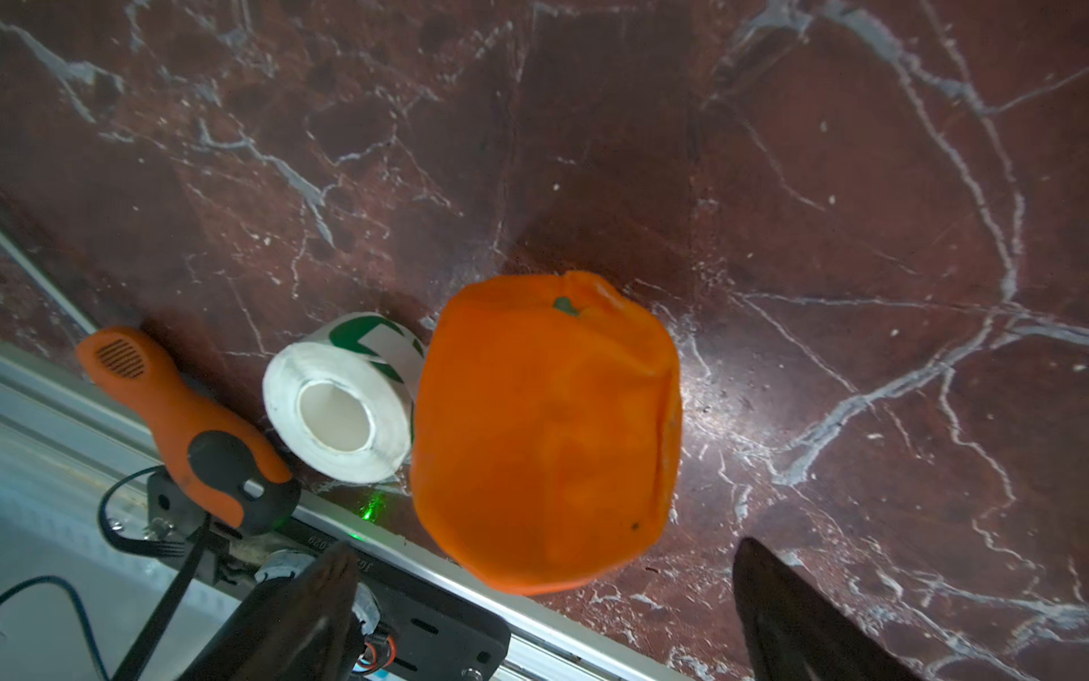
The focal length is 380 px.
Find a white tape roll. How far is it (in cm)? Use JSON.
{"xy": [336, 400], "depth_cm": 13.1}
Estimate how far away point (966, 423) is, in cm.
12.4
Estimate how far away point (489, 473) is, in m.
0.077
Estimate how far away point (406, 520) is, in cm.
18.8
